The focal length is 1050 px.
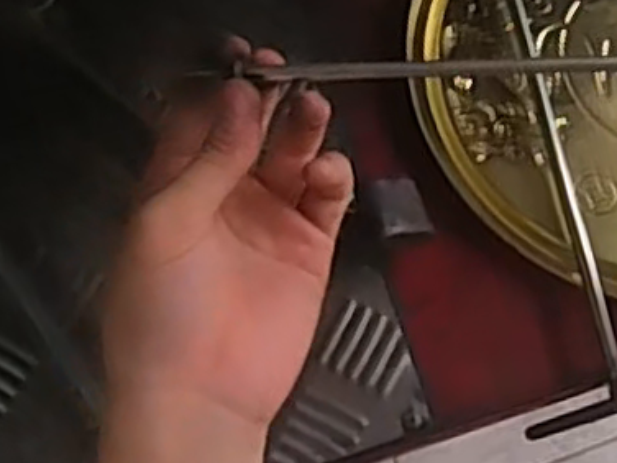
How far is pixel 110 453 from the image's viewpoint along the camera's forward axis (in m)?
0.356

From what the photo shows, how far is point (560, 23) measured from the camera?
529mm

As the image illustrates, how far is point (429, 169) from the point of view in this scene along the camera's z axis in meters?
0.505

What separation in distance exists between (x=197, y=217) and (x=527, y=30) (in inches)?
9.40

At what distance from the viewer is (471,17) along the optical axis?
53.5 cm

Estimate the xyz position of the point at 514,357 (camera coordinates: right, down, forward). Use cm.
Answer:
(9.5, 5.7, 48.6)

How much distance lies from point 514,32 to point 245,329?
0.783 ft

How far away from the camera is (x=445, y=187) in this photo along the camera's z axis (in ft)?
1.646

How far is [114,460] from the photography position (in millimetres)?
356

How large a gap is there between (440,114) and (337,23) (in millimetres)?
72

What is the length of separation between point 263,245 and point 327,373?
4.42 inches

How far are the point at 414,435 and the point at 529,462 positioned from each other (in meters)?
0.454

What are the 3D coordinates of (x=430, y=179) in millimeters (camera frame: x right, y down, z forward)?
(59, -25, 503)

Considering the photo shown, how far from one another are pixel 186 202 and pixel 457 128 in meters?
0.207

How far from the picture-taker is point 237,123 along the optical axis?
0.350m

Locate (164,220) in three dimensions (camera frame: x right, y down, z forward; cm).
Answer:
(-4.7, -0.4, 34.8)

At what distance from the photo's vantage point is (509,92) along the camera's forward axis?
1.714ft

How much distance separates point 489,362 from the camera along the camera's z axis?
488 millimetres
